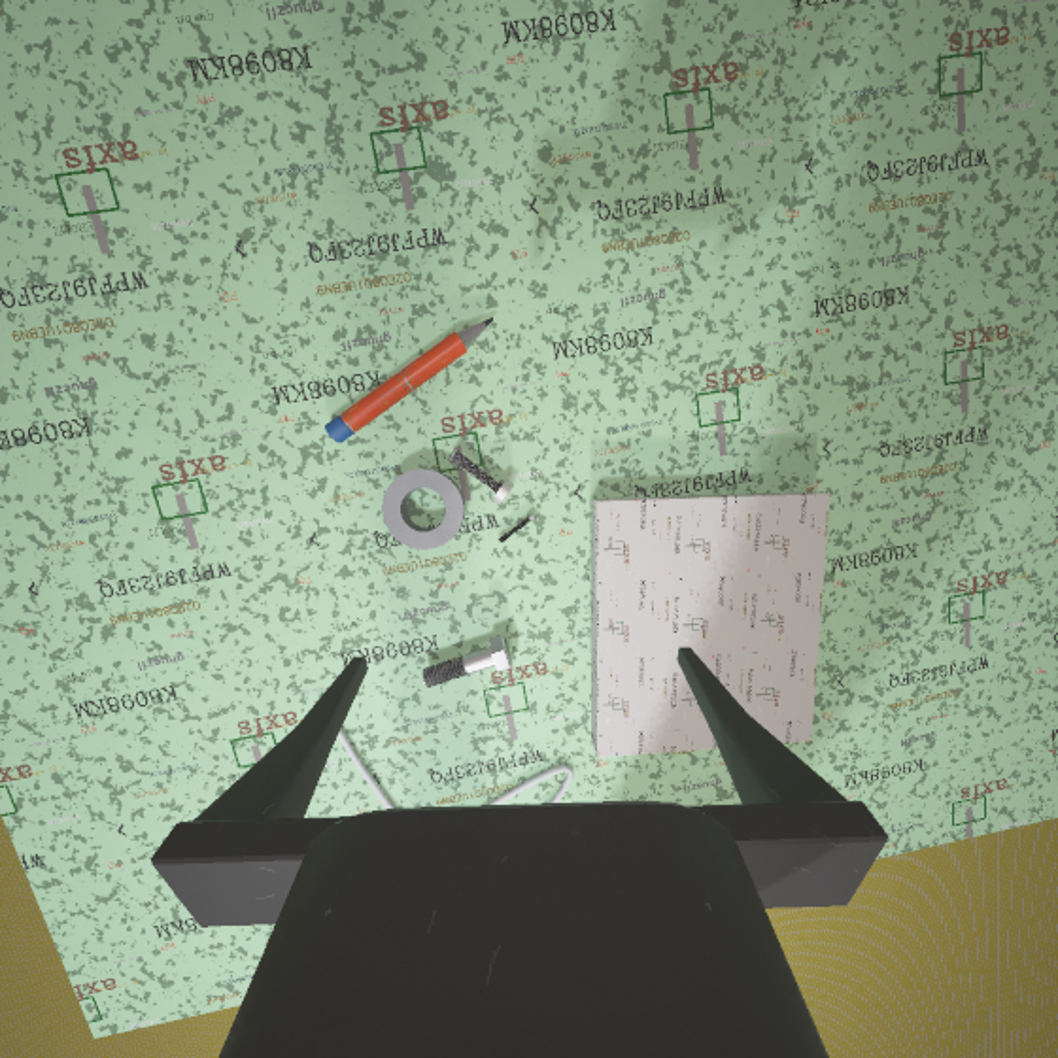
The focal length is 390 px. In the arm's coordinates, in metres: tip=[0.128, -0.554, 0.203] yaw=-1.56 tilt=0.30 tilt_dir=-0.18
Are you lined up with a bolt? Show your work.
Bolt: pixel (516, 528)
Spot straight below the gripper: (508, 541)
Offset right in the image ≈ 0.006 m
Offset up in the image ≈ 0.011 m
Image right, in the arm's axes = (cos(yaw), sin(yaw)) = (cos(-1.56), sin(-1.56)) = (0.011, -1.000)
Image up, in the arm's axes = (-sin(yaw), cos(yaw)) = (1.000, 0.011)
Move = offset right × image right + offset up × image up = 0.006 × (0.011, -1.000) + 0.011 × (1.000, 0.011) = (0.011, -0.006) m
New position = tip + move = (0.128, -0.554) + (0.011, -0.006) = (0.139, -0.560) m
Distance to move = √(0.011² + (-0.006)²) = 0.013 m
Lined up (within 0.02 m)? 0.013 < 0.02, so yes
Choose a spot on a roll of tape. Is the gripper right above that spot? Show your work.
Roll of tape: pixel (401, 516)
Spot straight below the gripper: (508, 541)
Offset right in the image ≈ -0.077 m
Offset up in the image ≈ 0.024 m
Image right, in the arm's axes = (cos(yaw), sin(yaw)) = (cos(-1.56), sin(-1.56)) = (0.011, -1.000)
Image up, in the arm's axes = (-sin(yaw), cos(yaw)) = (1.000, 0.011)
Move = offset right × image right + offset up × image up = -0.077 × (0.011, -1.000) + 0.024 × (1.000, 0.011) = (0.023, 0.077) m
New position = tip + move = (0.128, -0.554) + (0.023, 0.077) = (0.151, -0.477) m
Distance to move = √(0.023² + 0.077²) = 0.080 m
Lined up (within 0.02 m)? 0.080 ≥ 0.02, so no
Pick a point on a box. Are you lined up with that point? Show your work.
Box: pixel (709, 601)
Spot straight below the gripper: (508, 541)
Offset right in the image ≈ 0.152 m
Offset up in the image ≈ -0.050 m
Image right, in the arm's axes = (cos(yaw), sin(yaw)) = (cos(-1.56), sin(-1.56)) = (0.011, -1.000)
Image up, in the arm's axes = (-sin(yaw), cos(yaw)) = (1.000, 0.011)
Move = offset right × image right + offset up × image up = 0.152 × (0.011, -1.000) + (-0.050) × (1.000, 0.011) = (-0.048, -0.153) m
New position = tip + move = (0.128, -0.554) + (-0.048, -0.153) = (0.080, -0.707) m
Distance to move = √((-0.048)² + (-0.153)²) = 0.160 m
Lined up (within 0.02 m)? 0.160 ≥ 0.02, so no
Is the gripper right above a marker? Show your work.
Marker: pixel (403, 382)
Spot straight below the gripper: (508, 541)
Offset right in the image ≈ -0.070 m
Offset up in the image ≈ 0.117 m
Image right, in the arm's axes = (cos(yaw), sin(yaw)) = (cos(-1.56), sin(-1.56)) = (0.011, -1.000)
Image up, in the arm's axes = (-sin(yaw), cos(yaw)) = (1.000, 0.011)
Move = offset right × image right + offset up × image up = -0.070 × (0.011, -1.000) + 0.117 × (1.000, 0.011) = (0.116, 0.071) m
New position = tip + move = (0.128, -0.554) + (0.116, 0.071) = (0.244, -0.483) m
Distance to move = √(0.116² + 0.071²) = 0.136 m
Lined up (within 0.02 m)? 0.136 ≥ 0.02, so no
